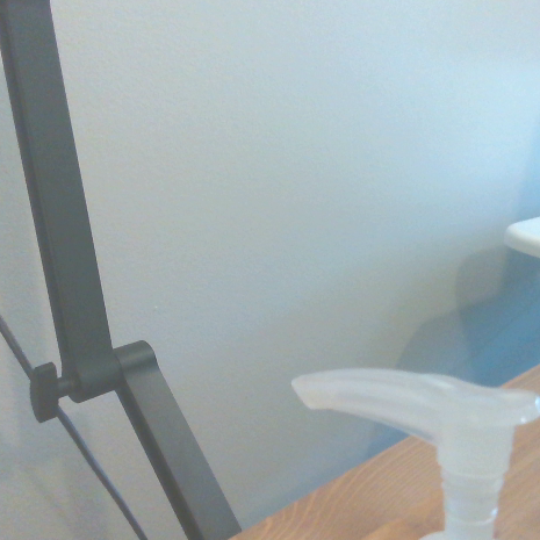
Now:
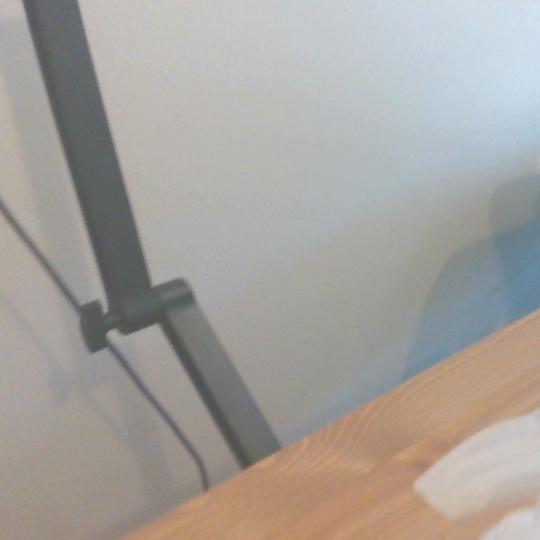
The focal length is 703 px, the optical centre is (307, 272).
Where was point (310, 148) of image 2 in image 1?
[280, 213]
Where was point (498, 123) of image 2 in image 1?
[465, 196]
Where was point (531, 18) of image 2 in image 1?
[496, 96]
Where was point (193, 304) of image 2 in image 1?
[155, 369]
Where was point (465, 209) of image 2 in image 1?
[432, 279]
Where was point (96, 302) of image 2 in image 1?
[50, 365]
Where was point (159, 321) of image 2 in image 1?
[117, 387]
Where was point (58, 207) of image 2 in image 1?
[17, 266]
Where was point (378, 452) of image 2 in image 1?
[346, 533]
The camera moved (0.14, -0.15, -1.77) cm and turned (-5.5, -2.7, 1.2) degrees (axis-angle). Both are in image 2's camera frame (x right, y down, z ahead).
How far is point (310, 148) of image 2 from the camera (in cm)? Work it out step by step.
In image 1: (280, 213)
Lens distortion: small
Without the rotation = (280, 213) rotated by (5.5, 2.7, -1.2) degrees = (311, 145)
Shift in y = 145 - 148 = -3 px, too small to triangulate
Depth by eye ≈ 101.0 cm
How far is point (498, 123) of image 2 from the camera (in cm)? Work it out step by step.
In image 1: (465, 196)
Lens distortion: small
Without the rotation = (465, 196) rotated by (5.5, 2.7, -1.2) degrees = (501, 122)
Shift in x = 501 - 498 = 3 px, too small to triangulate
Depth by eye ≈ 129.3 cm
